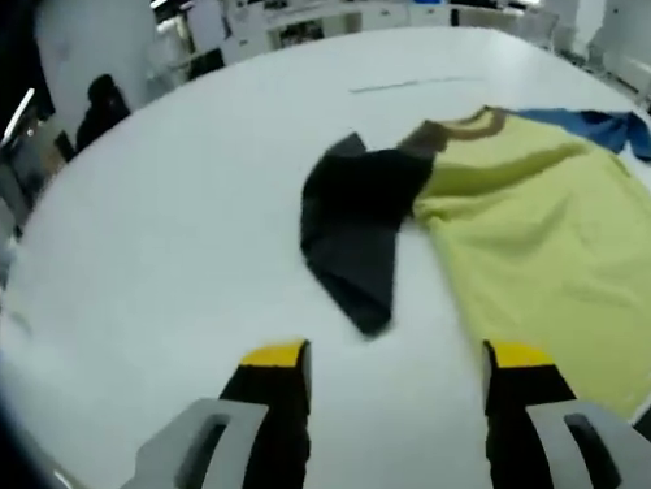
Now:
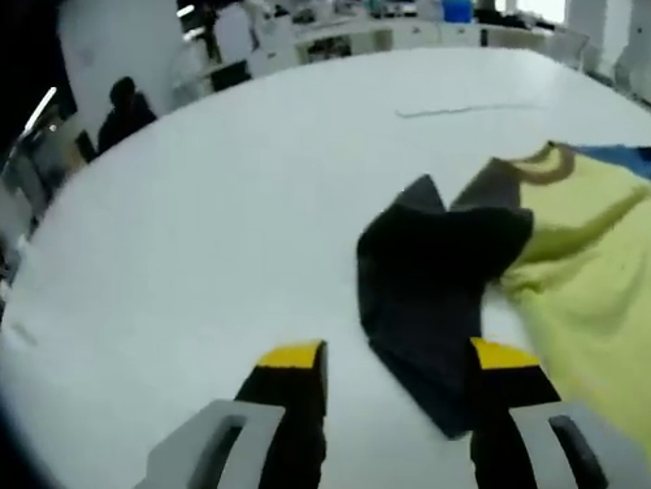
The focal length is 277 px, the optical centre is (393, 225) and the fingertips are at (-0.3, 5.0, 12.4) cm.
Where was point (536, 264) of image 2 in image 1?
[442, 197]
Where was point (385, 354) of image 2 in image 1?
[319, 271]
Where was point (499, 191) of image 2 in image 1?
[424, 145]
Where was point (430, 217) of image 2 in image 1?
[350, 159]
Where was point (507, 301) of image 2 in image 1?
[420, 228]
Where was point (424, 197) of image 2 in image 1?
[352, 149]
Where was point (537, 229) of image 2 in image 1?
[438, 167]
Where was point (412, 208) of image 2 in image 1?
[339, 156]
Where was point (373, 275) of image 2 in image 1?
[313, 213]
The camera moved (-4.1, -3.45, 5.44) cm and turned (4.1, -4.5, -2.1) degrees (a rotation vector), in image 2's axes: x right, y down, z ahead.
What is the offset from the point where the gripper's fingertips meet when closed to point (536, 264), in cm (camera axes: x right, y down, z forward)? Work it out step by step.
Match in image 1: (442, 197)
Lens distortion: too large to triangulate
Depth ≈ 18.4 cm
Right of the camera ≈ 10.5 cm
Down from the camera ≈ 2.9 cm
Offset = (right, down, depth) − fingertips = (10.5, 2.9, 18.4) − (-0.3, 5.0, 12.4) = (10.8, -2.1, 6.0) cm
Would closing now pinch that exact spot? no
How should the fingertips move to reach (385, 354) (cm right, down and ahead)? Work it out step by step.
Match in image 1: (319, 271)
Lens distortion: too large to triangulate
Depth ≈ 16.8 cm
Right of the camera ≈ -0.5 cm
Down from the camera ≈ 8.4 cm
Offset = (right, down, depth) − fingertips = (-0.5, 8.4, 16.8) − (-0.3, 5.0, 12.4) = (-0.2, 3.4, 4.4) cm
Would closing now pinch that exact spot? no
